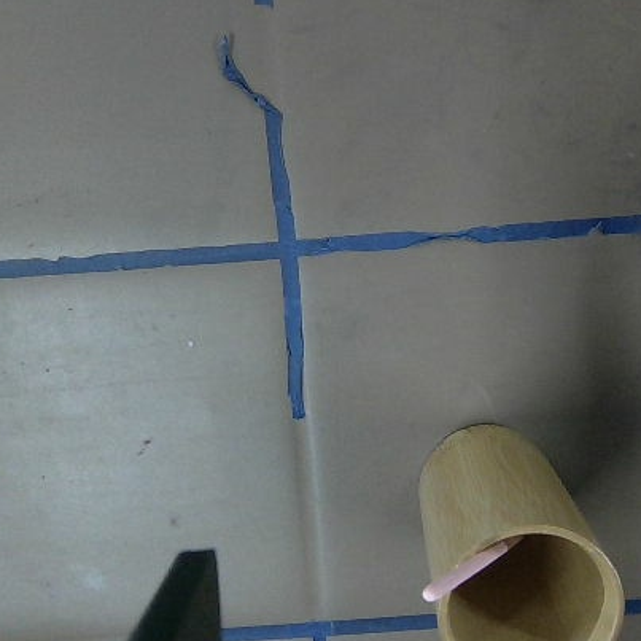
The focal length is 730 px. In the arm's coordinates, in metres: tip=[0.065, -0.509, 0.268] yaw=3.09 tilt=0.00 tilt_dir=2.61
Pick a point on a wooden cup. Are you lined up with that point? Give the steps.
Wooden cup: pixel (538, 616)
Going straight down, the gripper lands at: (406, 352)
Offset right in the picture ≈ 0.063 m
Offset up in the picture ≈ -0.123 m
Picture right, in the arm's axes = (cos(yaw), sin(yaw)) = (cos(3.09), sin(3.09)) = (-0.999, 0.052)
Picture up, in the arm's axes = (-sin(yaw), cos(yaw)) = (-0.052, -0.999)
Move = offset right × picture right + offset up × picture up = 0.063 × (-0.999, 0.052) + (-0.123) × (-0.052, -0.999) = (-0.057, 0.126) m
Target = tip + move = (0.065, -0.509) + (-0.057, 0.126) = (0.008, -0.383) m
Length of the move = √((-0.057)² + 0.126²) = 0.138 m
Lined up (within 0.02 m)? 0.138 ≥ 0.02, so no
